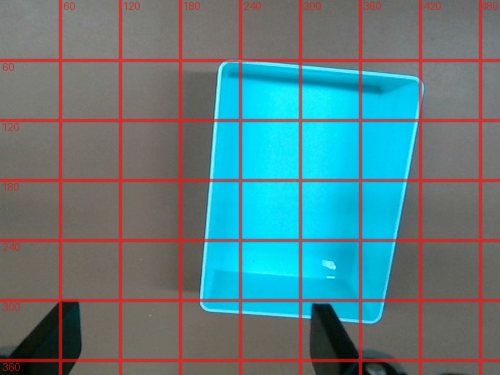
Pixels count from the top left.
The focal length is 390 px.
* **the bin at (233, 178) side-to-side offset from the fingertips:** right 2.7 cm
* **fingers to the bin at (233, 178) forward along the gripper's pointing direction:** 42.0 cm
